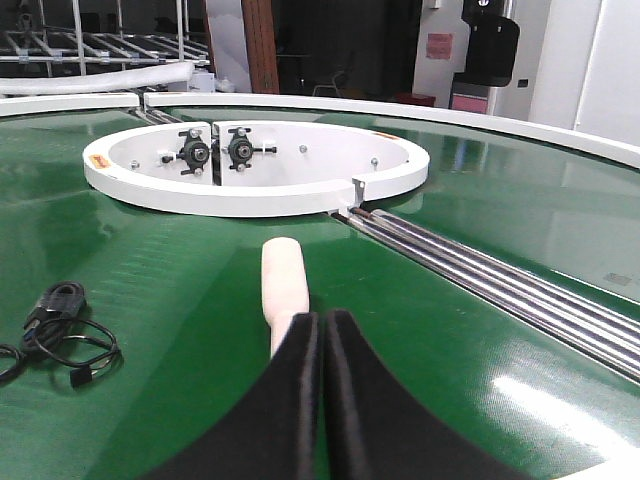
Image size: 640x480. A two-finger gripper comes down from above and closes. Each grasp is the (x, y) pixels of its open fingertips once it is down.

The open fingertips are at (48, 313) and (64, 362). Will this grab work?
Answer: No

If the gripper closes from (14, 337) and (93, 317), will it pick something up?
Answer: Yes

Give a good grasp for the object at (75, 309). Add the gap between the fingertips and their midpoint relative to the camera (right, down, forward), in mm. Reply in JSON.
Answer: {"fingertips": [[4, 347], [111, 319]], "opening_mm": 81, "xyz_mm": [-219, 91, 418]}

